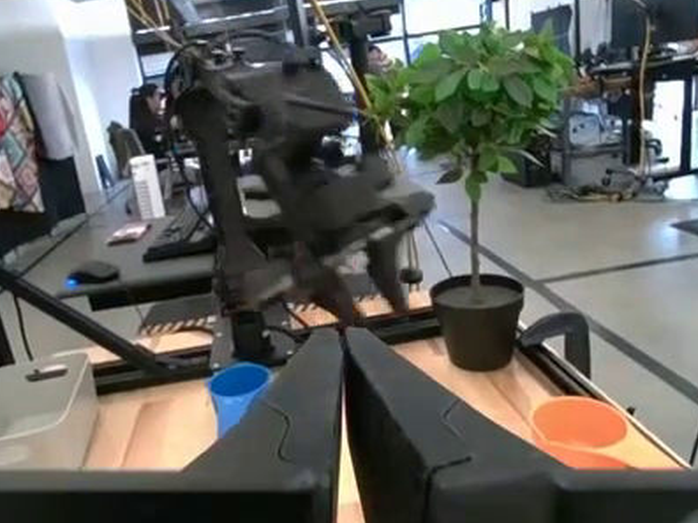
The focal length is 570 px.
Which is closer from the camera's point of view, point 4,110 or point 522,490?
point 522,490

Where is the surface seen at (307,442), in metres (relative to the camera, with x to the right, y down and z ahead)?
(-0.005, 0.020, 0.062)

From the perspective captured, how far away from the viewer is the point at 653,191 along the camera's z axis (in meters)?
4.644

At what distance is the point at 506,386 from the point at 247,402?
319 millimetres

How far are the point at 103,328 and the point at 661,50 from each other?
423.6cm

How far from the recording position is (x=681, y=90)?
4568 mm

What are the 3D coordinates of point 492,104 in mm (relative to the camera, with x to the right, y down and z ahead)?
(151, -168, 620)

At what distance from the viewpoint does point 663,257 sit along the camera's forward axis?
333.8 cm

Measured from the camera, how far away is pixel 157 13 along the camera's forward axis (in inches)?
207.53

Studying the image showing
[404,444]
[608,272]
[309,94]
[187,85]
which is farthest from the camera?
[608,272]

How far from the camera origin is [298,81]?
0.453 metres

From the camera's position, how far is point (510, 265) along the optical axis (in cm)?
353.2

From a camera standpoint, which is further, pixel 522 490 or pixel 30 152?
pixel 30 152

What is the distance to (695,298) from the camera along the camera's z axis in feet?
9.289

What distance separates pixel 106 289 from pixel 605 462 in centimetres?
90.4

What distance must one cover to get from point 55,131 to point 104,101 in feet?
1.934

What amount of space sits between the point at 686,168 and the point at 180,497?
5.389 meters

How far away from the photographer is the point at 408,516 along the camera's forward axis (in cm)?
6.7

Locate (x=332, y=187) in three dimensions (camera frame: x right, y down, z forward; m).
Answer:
(-0.015, -0.060, 0.459)

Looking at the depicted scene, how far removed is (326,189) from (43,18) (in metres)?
6.084

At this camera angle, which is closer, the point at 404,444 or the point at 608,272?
the point at 404,444

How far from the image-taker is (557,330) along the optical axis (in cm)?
78.6

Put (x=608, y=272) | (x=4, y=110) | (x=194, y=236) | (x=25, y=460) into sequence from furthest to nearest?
(x=4, y=110)
(x=608, y=272)
(x=194, y=236)
(x=25, y=460)
